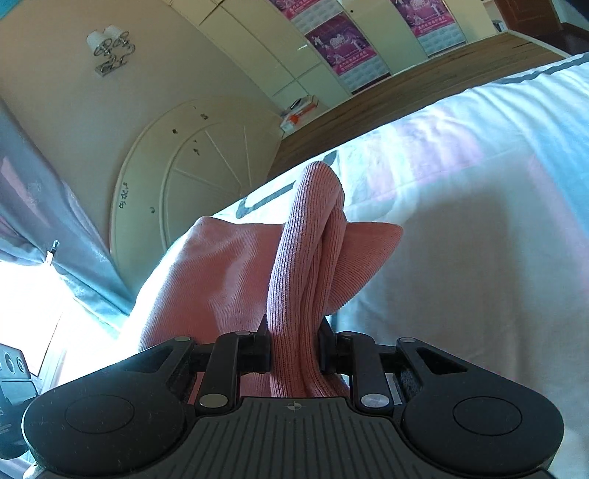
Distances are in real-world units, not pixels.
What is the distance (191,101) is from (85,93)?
2.115ft

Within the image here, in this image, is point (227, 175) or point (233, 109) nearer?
point (227, 175)

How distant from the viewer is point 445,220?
23.6 cm

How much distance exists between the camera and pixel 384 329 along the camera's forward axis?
21.9 centimetres

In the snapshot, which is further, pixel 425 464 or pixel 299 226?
pixel 299 226

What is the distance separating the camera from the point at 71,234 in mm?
660

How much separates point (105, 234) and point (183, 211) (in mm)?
374

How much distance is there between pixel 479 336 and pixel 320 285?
0.442ft

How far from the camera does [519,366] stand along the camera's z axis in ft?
0.41

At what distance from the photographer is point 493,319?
0.16m

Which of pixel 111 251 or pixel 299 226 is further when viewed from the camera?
pixel 111 251

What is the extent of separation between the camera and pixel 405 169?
1.051ft

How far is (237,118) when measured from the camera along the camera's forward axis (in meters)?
1.63

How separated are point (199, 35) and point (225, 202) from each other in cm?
160.5

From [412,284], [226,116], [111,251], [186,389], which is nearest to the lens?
[186,389]

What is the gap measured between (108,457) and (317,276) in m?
0.10

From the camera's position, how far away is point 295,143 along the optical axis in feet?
5.70

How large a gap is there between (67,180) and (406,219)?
115.1cm

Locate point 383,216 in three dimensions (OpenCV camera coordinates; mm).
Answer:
(101, -45, 302)

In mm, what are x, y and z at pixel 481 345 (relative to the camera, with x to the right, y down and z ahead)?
(133, 64, 155)

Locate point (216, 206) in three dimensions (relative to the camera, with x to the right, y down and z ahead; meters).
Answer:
(-0.382, -0.235, 1.291)

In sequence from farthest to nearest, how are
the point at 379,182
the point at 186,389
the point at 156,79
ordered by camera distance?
the point at 156,79, the point at 379,182, the point at 186,389

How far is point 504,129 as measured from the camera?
0.23m
